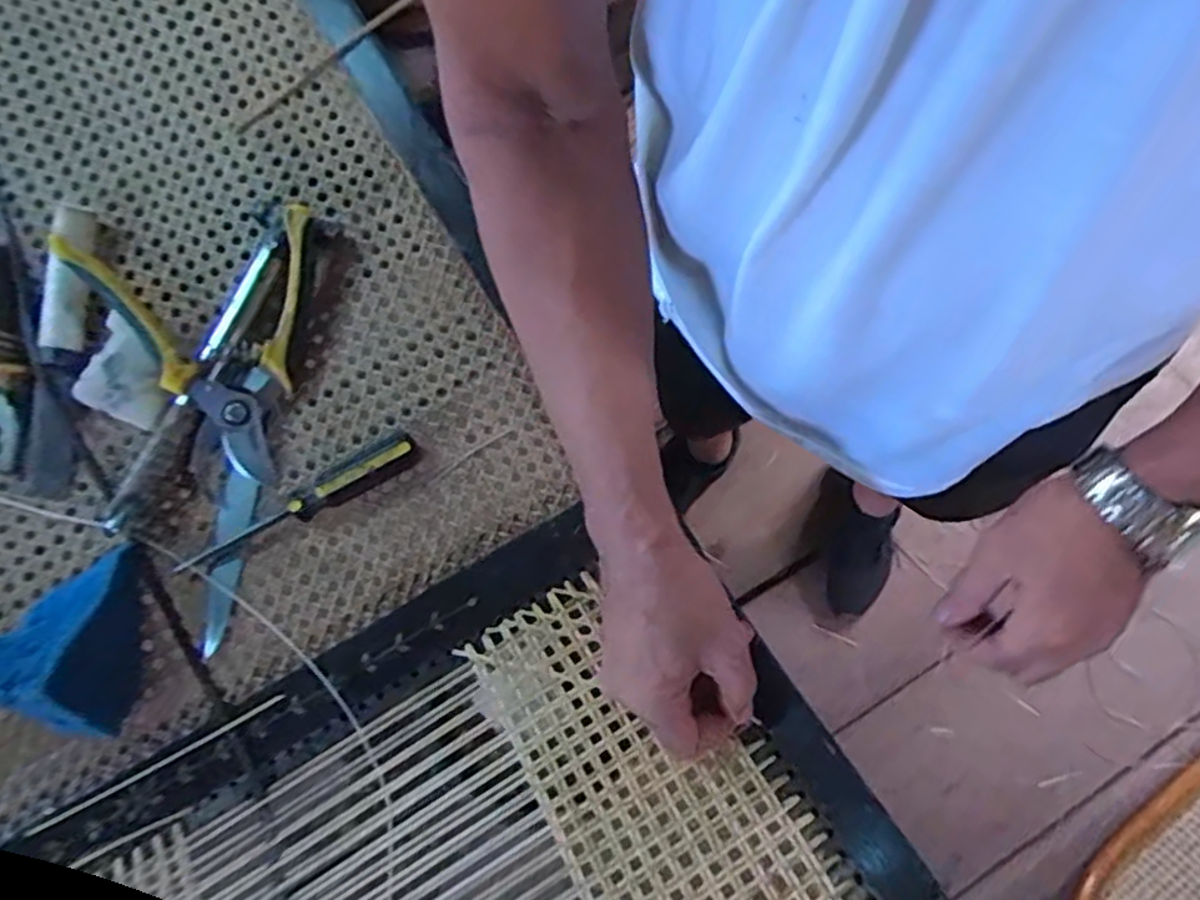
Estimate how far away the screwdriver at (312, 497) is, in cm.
48.9
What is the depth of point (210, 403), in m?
0.470
